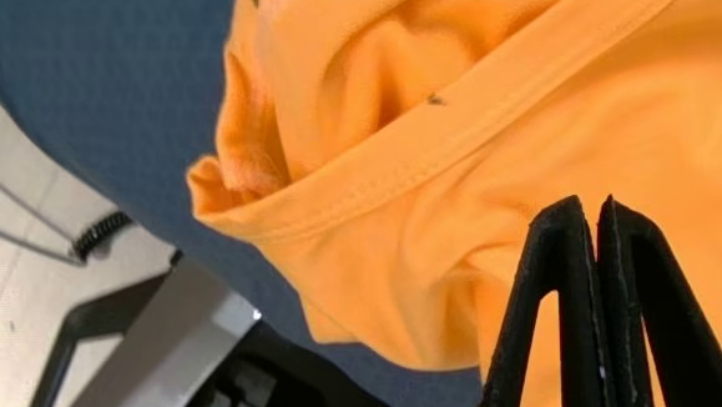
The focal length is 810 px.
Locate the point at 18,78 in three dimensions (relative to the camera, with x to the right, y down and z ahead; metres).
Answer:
(-0.109, -0.040, 0.292)

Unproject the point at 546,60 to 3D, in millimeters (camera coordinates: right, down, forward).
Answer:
(35, -27, 148)

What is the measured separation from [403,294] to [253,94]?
0.056 m

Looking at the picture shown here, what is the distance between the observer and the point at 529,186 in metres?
0.163

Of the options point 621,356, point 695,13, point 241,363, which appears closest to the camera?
point 621,356

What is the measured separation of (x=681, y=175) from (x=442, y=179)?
1.91 inches

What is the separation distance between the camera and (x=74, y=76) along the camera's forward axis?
27.4 centimetres

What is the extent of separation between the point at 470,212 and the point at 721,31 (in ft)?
0.202

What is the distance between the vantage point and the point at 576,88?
0.155 meters

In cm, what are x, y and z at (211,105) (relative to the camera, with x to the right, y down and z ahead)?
(-4.2, -2.8, 25.2)

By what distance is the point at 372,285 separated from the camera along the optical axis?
0.178 meters

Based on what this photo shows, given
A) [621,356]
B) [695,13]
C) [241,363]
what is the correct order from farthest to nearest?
1. [241,363]
2. [695,13]
3. [621,356]

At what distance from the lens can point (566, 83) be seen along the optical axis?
0.155 meters

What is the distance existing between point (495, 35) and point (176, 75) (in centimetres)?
11.5

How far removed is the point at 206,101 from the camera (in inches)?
9.94

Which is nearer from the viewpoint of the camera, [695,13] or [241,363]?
[695,13]

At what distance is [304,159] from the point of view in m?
0.180

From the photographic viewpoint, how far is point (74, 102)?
0.279 metres

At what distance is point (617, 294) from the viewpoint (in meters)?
0.102

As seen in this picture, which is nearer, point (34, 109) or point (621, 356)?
point (621, 356)

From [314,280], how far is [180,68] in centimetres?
9.6

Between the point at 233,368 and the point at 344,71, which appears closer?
the point at 344,71

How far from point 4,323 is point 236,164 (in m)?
1.050
